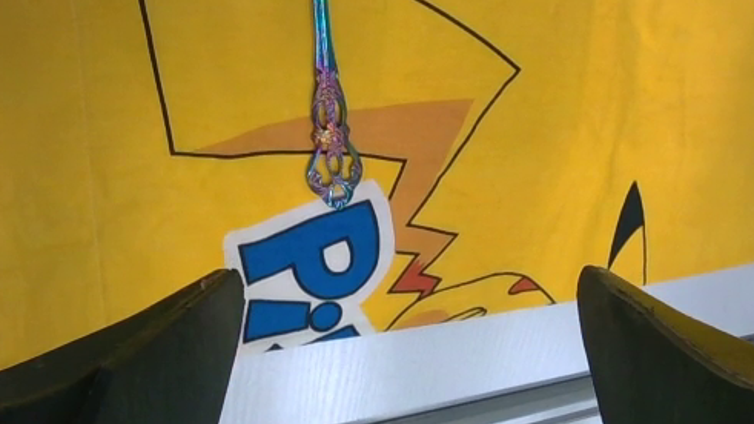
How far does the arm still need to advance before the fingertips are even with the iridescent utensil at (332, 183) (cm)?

9.7 centimeters

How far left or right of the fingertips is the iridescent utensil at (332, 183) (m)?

0.034 meters to the left

